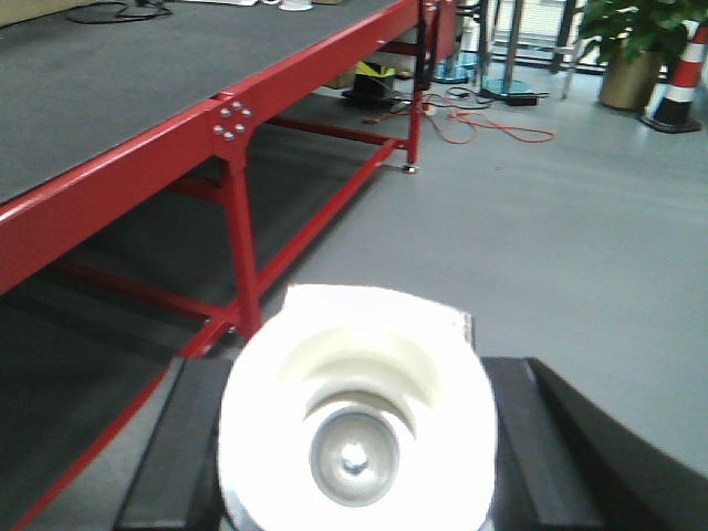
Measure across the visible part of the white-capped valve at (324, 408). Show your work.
True span ≈ 5.0 cm
Edges: (221, 408), (495, 408)
Span in the image = 495 - 221 = 274 px
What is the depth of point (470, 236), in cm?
215.3
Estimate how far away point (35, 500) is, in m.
1.209
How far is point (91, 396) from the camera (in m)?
1.450
